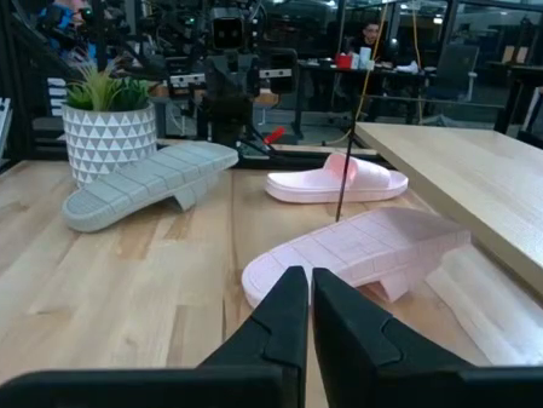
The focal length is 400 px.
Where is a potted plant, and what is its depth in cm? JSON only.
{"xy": [108, 108], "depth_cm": 56.4}
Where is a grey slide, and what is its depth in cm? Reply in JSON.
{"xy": [178, 173], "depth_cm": 53.1}
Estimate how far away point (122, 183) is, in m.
0.517
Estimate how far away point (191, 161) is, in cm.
55.7
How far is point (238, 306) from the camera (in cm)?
38.2
